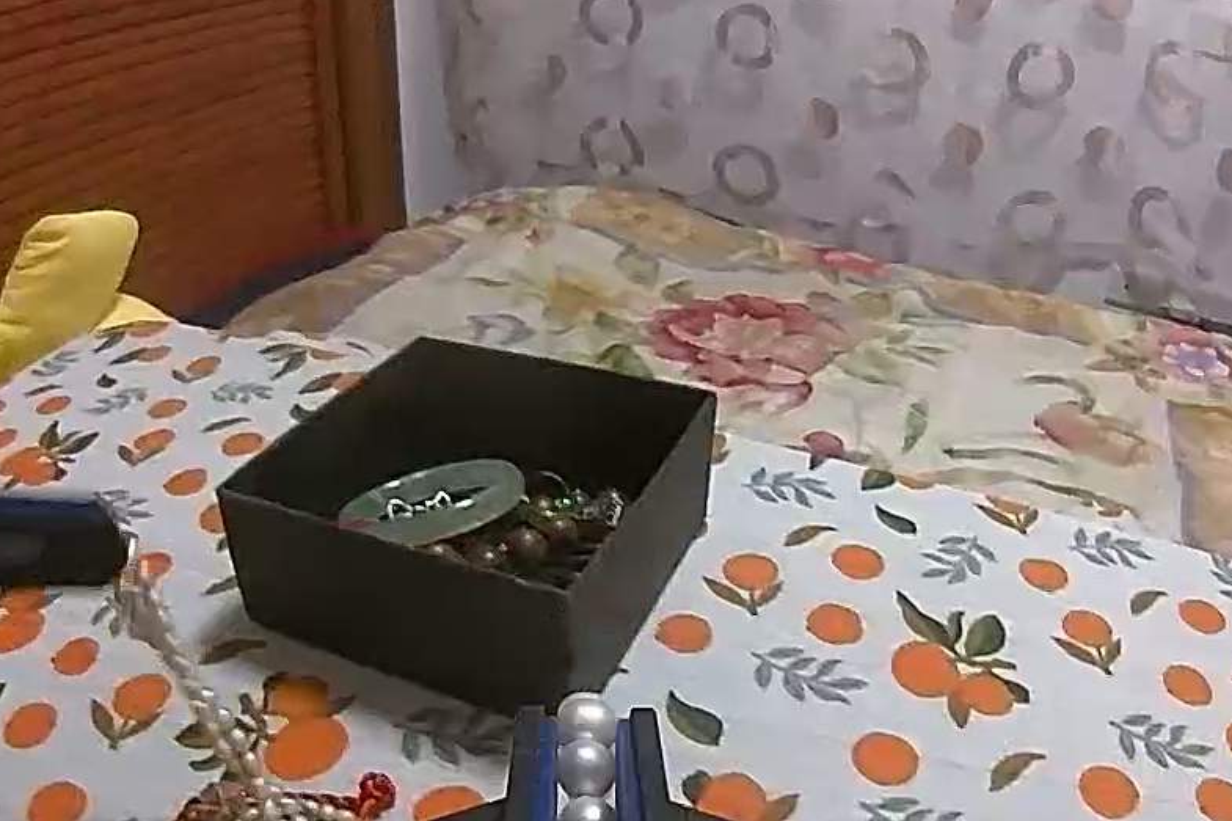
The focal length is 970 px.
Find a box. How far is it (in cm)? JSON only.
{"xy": [481, 636], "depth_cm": 27.4}
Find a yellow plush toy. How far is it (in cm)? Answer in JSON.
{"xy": [61, 281], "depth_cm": 65.8}
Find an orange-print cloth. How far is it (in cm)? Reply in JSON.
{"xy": [1022, 743], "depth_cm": 27.6}
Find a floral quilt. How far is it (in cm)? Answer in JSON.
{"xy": [907, 374], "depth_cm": 111.7}
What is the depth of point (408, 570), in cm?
27.3
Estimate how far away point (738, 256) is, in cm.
142.0
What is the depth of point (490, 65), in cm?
220.8
